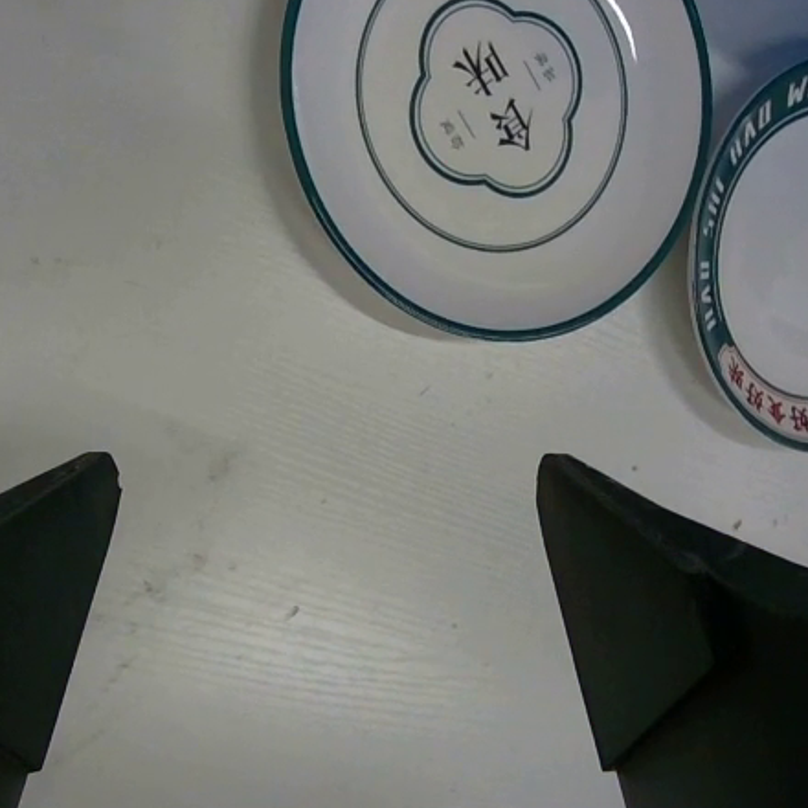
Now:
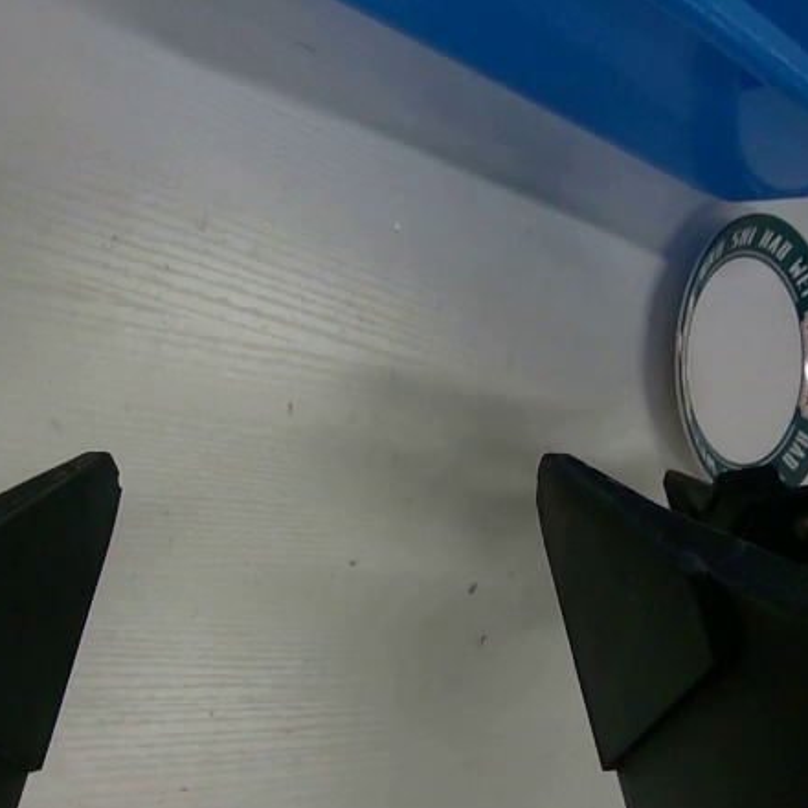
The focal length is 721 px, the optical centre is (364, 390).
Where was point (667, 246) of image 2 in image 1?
out of view
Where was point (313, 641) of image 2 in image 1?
hidden
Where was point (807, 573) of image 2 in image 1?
on the gripper
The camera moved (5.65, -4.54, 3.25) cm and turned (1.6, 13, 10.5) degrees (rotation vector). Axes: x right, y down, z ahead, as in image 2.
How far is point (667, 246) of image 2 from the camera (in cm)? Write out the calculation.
Match in image 1: out of view, so can't triangulate
Depth ≈ 41.6 cm
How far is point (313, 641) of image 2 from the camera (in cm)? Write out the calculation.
Match in image 1: hidden, so can't triangulate
Depth ≈ 29.7 cm
